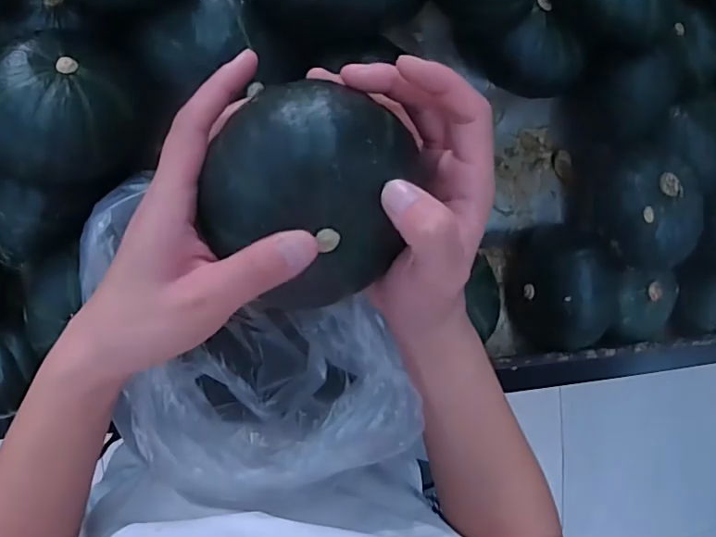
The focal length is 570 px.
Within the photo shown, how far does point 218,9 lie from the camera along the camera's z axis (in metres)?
0.279

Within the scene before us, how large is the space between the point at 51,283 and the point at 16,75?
0.119m

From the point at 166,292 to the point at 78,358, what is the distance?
0.054 m

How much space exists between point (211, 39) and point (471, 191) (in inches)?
6.02

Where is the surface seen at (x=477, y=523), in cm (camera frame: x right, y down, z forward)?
(7.7, 15.0, 31.6)

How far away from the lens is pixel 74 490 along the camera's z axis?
0.876ft

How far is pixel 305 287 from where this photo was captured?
0.797ft

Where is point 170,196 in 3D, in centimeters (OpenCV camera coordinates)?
(-7.4, -3.0, 22.0)

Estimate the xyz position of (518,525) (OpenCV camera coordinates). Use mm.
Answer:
(103, 152, 315)

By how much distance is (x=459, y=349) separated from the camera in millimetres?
282

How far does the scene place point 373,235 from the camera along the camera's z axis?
0.235m

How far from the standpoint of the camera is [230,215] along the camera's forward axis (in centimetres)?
22.3

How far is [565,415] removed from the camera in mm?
1467

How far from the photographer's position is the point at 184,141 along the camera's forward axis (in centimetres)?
21.9

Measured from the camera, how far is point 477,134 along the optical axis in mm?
236
